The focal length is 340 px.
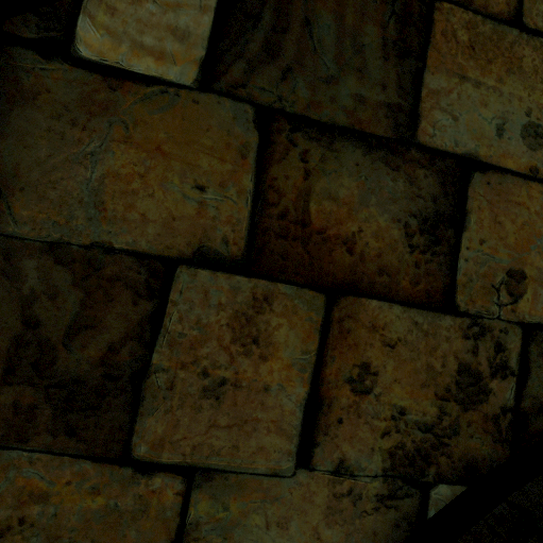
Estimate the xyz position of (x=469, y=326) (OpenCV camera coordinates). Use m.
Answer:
(0.82, 0.23, 1.40)

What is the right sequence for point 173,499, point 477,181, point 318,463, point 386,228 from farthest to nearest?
1. point 477,181
2. point 386,228
3. point 318,463
4. point 173,499

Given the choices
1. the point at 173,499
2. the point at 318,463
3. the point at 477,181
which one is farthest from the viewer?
the point at 477,181

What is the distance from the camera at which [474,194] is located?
146 cm

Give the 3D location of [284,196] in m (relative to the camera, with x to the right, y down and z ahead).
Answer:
(0.05, -0.29, 1.30)

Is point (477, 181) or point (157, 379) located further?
point (477, 181)

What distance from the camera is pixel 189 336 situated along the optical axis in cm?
120

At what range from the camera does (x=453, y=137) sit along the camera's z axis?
146 centimetres

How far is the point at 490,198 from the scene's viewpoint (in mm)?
1473

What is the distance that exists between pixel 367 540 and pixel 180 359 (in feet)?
3.17

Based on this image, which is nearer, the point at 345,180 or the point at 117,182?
the point at 117,182

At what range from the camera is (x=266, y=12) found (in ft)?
4.45

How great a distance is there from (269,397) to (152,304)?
0.53m

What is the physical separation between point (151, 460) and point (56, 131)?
1165mm

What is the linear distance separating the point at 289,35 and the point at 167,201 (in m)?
0.83

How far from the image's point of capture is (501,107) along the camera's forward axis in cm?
152

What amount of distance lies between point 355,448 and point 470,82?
1.62 metres

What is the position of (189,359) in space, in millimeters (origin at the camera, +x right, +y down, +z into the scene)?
(-287, 310, 1188)

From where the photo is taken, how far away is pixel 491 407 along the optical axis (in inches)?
54.6

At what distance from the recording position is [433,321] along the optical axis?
4.50 ft

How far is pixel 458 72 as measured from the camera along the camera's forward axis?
150cm

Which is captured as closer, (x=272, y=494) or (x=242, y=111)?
(x=272, y=494)

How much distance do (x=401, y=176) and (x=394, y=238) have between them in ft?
0.85
